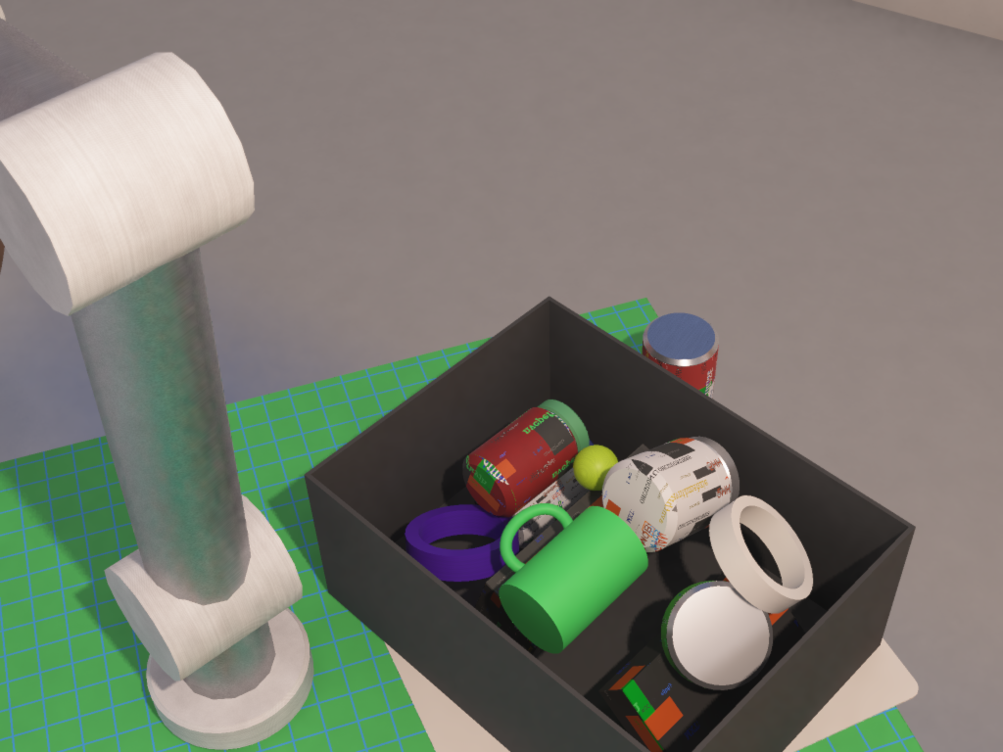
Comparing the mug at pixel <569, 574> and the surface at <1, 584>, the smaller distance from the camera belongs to the mug at pixel <569, 574>.
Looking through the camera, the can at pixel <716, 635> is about 108.6 centimeters away.
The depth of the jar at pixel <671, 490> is 110.6 centimeters.
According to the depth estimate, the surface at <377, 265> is 276.6 centimeters from the camera.
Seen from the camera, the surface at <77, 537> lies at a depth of 133.3 centimeters.
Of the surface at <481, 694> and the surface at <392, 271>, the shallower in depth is the surface at <481, 694>.
